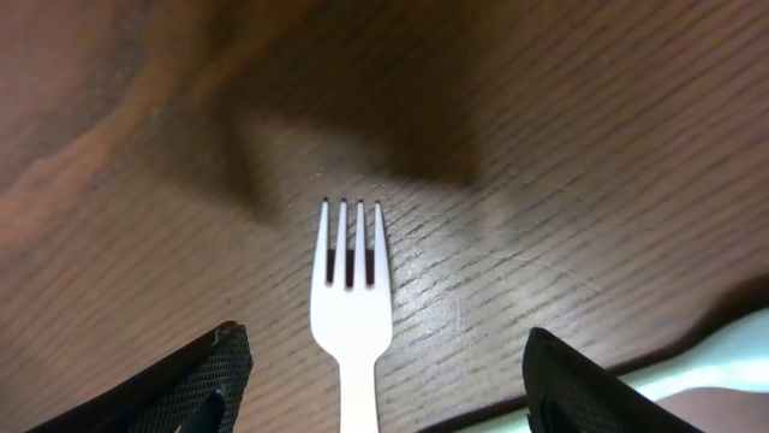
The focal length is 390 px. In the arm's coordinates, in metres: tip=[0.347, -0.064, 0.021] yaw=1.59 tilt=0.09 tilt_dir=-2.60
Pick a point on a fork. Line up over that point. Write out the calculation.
Fork: pixel (351, 310)
Where the gripper would land: (384, 302)
Error right in the picture ≈ -0.010 m
Error up in the picture ≈ -0.004 m
Picture right, in the arm's axes = (cos(yaw), sin(yaw)) = (cos(1.59), sin(1.59)) = (-0.019, 1.000)
Picture up, in the arm's axes = (-sin(yaw), cos(yaw)) = (-1.000, -0.019)
Move = error right × picture right + error up × picture up = -0.010 × (-0.019, 1.000) + (-0.004) × (-1.000, -0.019) = (0.004, -0.010) m
New position = tip + move = (0.347, -0.064) + (0.004, -0.010) = (0.351, -0.074) m
Length of the move = √(0.004² + (-0.010)²) = 0.011 m
Lined up already (within 0.02 m)? 0.011 < 0.02, so yes
